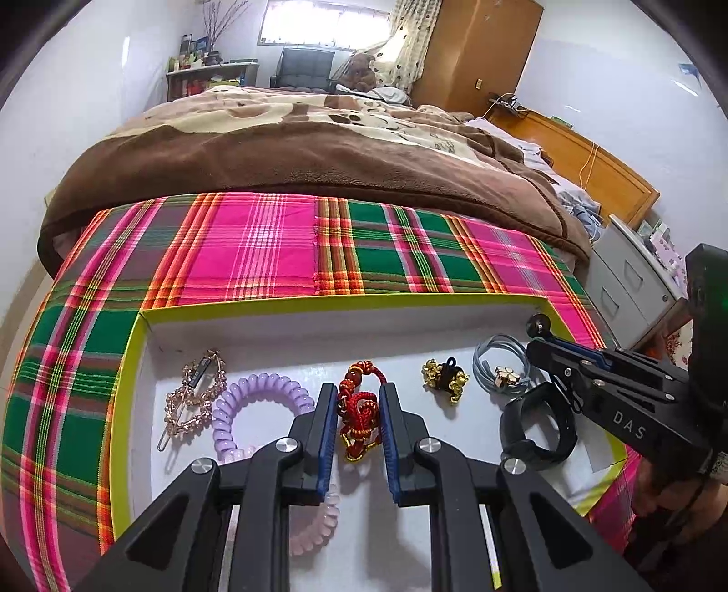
<question>The shallow white tray at pixel (x=132, y=364) — depth? [m]</question>
<answer>0.096</answer>
<question>Kindly provide the distance between point (x=451, y=119) and the shallow white tray at pixel (x=132, y=364). [m]</question>
<answer>1.623</answer>
<question>Camera distance of the black wristband at pixel (x=538, y=428)? [m]</question>
<answer>0.150</answer>
<question>What's the additional depth of the gold rhinestone hair clip at pixel (x=193, y=396) compared with point (x=501, y=530)? [m]</question>
<answer>0.070</answer>
